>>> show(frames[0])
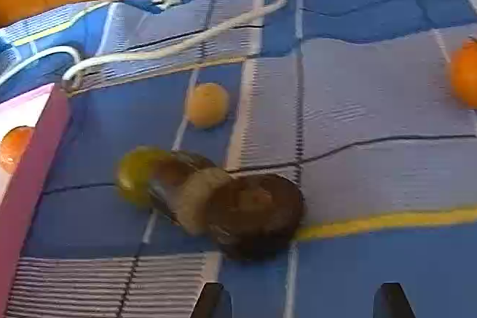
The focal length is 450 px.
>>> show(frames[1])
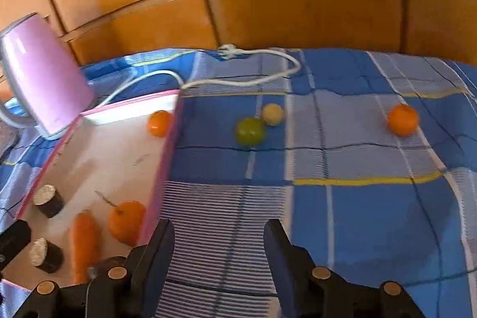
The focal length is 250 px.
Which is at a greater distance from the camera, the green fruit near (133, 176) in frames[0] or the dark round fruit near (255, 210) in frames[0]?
green fruit

